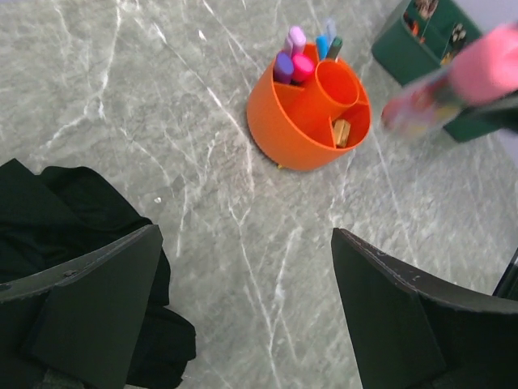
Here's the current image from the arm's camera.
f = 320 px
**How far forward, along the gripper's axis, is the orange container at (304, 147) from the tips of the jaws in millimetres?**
approximately 196 millimetres

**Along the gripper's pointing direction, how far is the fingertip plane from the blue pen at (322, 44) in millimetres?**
approximately 319 millimetres

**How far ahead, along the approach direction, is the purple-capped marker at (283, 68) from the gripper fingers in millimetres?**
approximately 234 millimetres

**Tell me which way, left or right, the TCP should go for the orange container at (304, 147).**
right

